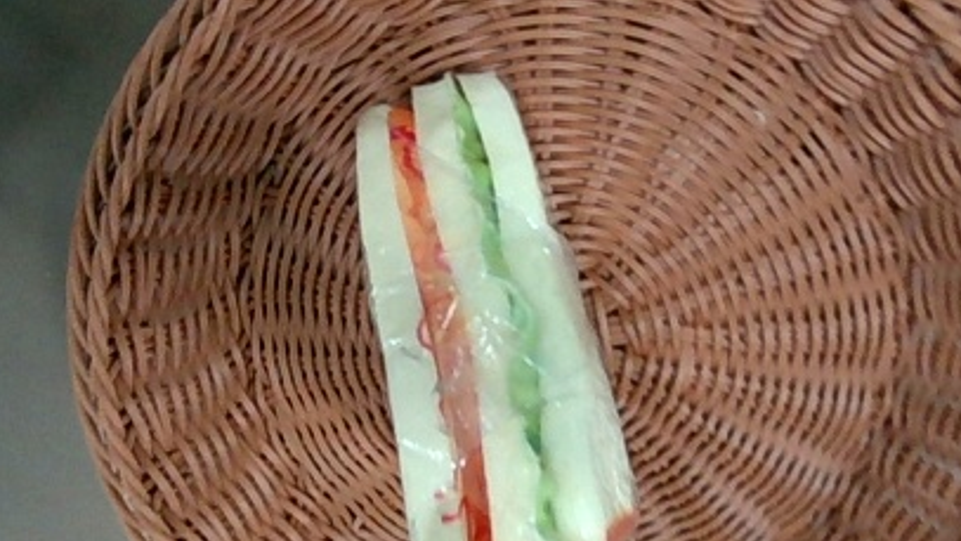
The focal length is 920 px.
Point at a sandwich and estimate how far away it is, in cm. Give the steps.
Position in the image: (489, 355)
Edges: (385, 370), (593, 335)
Size in pixels = sqrt((593 - 385)^2 + (370 - 335)^2) = 211 px
Physical size ≈ 5.2 cm
Distance from the camera = focal length * physical size / size in pixels = 920 * 5.2 / 211 = 22.7 cm
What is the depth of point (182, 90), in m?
0.26
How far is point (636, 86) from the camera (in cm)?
27.4
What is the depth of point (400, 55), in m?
0.28
